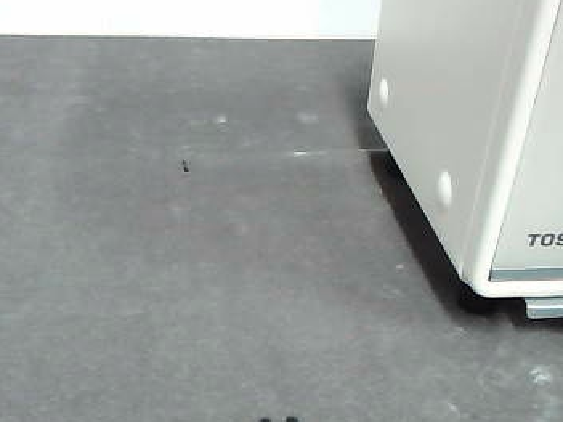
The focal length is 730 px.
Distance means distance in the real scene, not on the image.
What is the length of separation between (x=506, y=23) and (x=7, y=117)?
37.3 cm

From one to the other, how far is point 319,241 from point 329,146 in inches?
5.01

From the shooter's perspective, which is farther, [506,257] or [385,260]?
[385,260]

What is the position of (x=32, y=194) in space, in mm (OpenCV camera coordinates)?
(-146, -9, 430)

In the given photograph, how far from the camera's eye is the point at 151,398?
0.288 m

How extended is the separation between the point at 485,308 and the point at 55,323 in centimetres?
20.3

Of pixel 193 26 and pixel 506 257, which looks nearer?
pixel 506 257

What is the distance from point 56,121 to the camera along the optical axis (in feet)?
1.721

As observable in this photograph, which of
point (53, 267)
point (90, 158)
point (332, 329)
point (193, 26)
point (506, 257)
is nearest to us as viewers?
point (506, 257)

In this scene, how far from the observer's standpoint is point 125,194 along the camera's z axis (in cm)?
43.6

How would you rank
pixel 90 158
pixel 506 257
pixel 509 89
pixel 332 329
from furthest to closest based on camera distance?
1. pixel 90 158
2. pixel 332 329
3. pixel 506 257
4. pixel 509 89

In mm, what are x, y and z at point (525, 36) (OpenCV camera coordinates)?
(87, -62, 266)

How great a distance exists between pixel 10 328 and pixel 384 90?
9.88 inches

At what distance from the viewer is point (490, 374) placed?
12.26 inches

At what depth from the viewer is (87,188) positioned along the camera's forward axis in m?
0.440

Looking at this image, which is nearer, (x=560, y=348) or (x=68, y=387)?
(x=68, y=387)

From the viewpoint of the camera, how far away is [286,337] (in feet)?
1.069

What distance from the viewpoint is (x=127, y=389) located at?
0.292 m

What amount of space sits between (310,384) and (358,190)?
18.1cm

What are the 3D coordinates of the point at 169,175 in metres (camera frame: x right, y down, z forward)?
(-0.071, -0.022, 0.460)

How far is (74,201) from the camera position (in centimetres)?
42.5

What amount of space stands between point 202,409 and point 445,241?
5.43 inches

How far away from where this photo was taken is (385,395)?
11.67 inches
